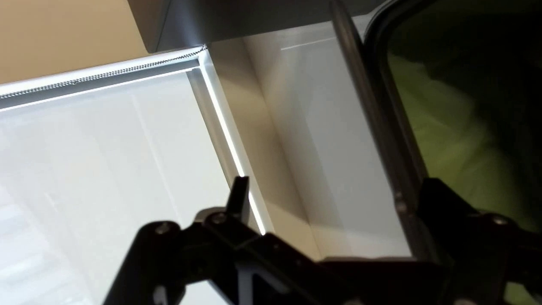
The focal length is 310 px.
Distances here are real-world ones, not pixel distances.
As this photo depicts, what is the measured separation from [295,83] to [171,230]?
643 mm

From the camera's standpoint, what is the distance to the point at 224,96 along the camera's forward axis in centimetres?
79.9

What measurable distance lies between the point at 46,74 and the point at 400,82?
71.7 centimetres

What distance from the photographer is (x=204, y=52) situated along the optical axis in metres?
0.813

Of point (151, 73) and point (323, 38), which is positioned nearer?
point (323, 38)

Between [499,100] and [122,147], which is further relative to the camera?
[122,147]

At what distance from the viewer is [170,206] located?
31.54 inches

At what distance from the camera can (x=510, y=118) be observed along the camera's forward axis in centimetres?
27.1

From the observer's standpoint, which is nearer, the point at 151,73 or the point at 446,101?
the point at 446,101

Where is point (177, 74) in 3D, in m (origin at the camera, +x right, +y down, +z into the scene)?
(-0.248, -0.206, 0.841)

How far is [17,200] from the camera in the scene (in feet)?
2.224

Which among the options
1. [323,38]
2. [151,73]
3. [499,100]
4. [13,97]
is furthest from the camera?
[151,73]

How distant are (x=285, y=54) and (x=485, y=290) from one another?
0.689m

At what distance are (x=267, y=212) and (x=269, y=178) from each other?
8.9 cm

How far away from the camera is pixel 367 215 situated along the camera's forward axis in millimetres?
655

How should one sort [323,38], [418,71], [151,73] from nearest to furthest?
1. [418,71]
2. [323,38]
3. [151,73]

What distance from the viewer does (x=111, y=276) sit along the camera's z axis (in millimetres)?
733

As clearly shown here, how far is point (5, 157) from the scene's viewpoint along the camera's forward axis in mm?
676

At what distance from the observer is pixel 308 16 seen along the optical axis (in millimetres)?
383

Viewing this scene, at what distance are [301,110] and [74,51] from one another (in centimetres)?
50.9

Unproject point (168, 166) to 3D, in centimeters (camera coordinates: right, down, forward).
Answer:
(-26.2, 3.5, 80.9)

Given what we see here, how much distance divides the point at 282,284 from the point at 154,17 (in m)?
0.262

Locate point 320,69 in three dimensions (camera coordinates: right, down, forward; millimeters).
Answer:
(100, -167, 635)
